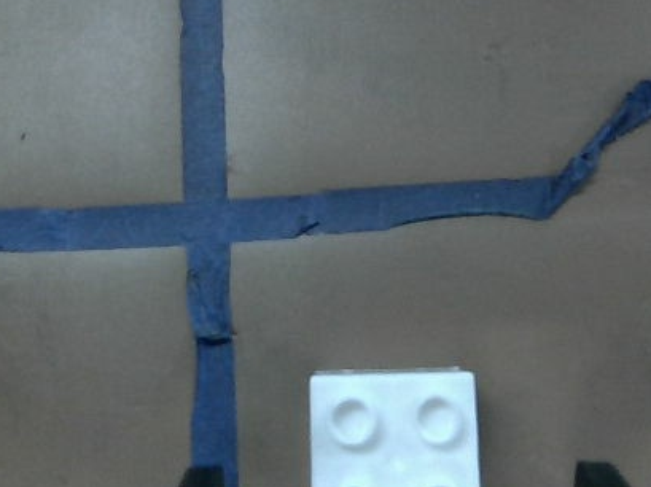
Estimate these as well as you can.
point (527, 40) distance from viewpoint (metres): 0.170
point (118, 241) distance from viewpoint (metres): 0.170
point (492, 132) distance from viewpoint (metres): 0.168
